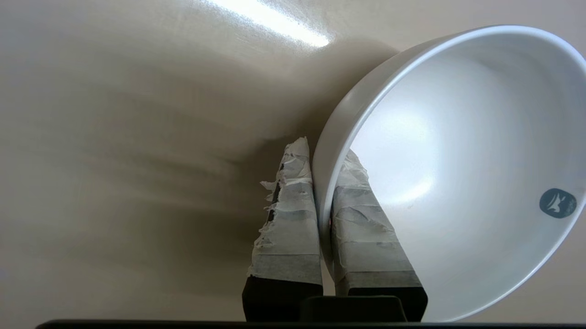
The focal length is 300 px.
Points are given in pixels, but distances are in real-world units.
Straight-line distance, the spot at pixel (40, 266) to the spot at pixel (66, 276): 1.4 cm.
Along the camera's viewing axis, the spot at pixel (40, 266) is 15.9 cm out.
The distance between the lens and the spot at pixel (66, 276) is 16.2 cm.
